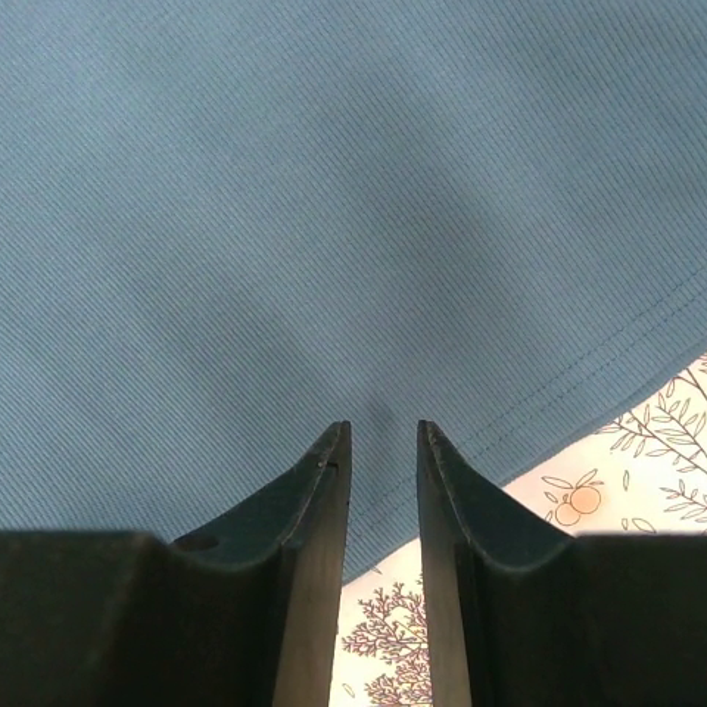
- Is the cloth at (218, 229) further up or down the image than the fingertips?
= up
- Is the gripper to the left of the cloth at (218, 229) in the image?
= nope
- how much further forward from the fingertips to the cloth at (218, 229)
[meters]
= 0.051
